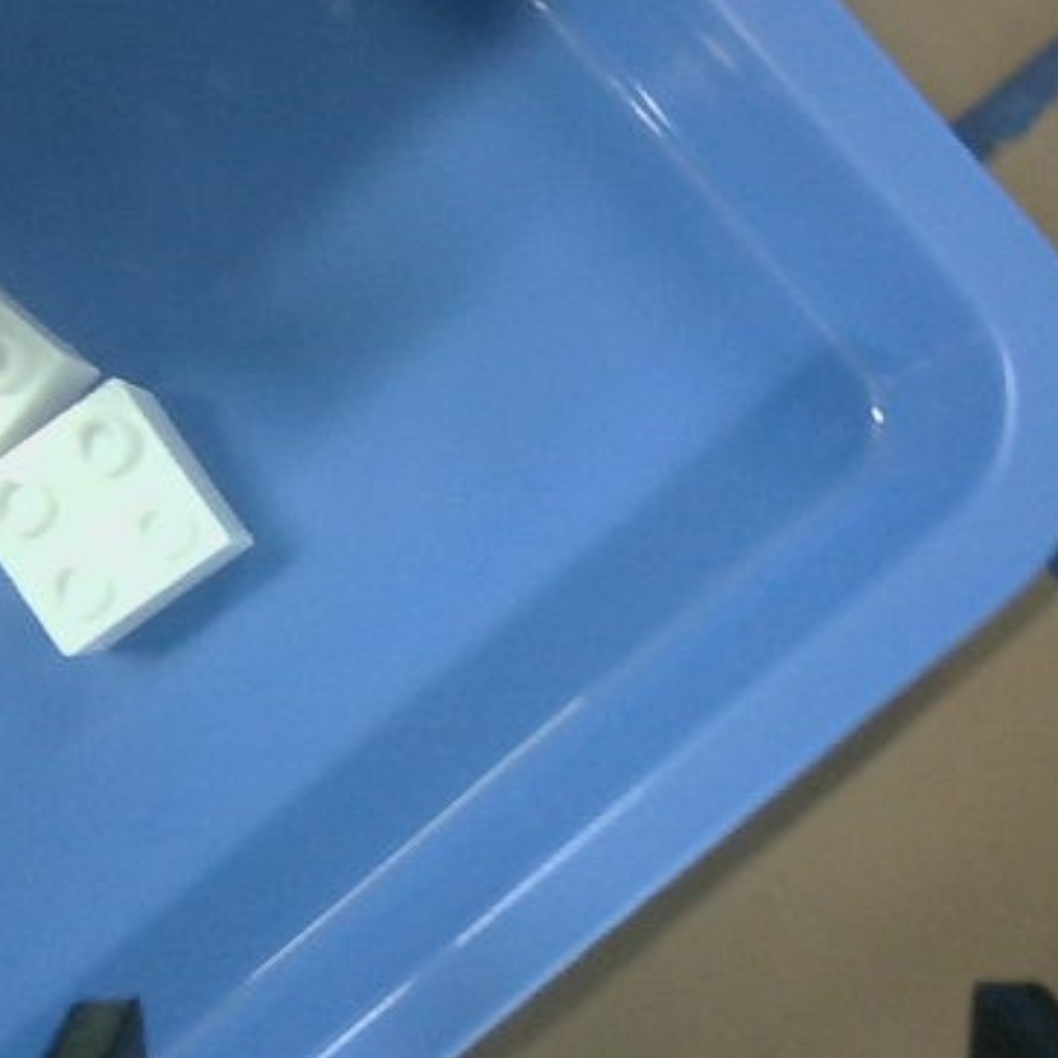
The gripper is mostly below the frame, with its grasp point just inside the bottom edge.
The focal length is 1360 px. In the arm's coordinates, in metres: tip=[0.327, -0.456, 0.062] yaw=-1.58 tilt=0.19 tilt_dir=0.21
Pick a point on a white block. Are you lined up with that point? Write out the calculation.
White block: at (103, 517)
Where the gripper would land: (543, 954)
Gap right in the picture ≈ -0.066 m
Gap up in the picture ≈ 0.065 m
Picture right, in the arm's axes = (cos(yaw), sin(yaw)) = (cos(-1.58), sin(-1.58)) = (-0.009, -1.000)
Picture up, in the arm's axes = (-sin(yaw), cos(yaw)) = (1.000, -0.009)
Move = gap right * picture right + gap up * picture up = -0.066 * (-0.009, -1.000) + 0.065 * (1.000, -0.009) = (0.066, 0.065) m
Target = tip + move = (0.327, -0.456) + (0.066, 0.065) = (0.393, -0.391) m
Length of the move = sqrt(0.066^2 + 0.065^2) = 0.093 m
Lined up (within 0.02 m)? 0.093 >= 0.02, so no
